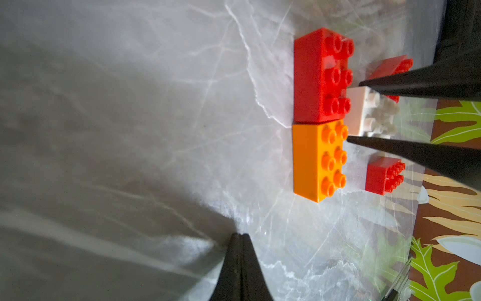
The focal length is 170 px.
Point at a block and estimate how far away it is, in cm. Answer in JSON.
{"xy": [323, 49], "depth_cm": 9.5}
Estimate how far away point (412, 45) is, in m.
0.27
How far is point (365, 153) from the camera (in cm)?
20.1
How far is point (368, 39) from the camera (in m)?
0.17
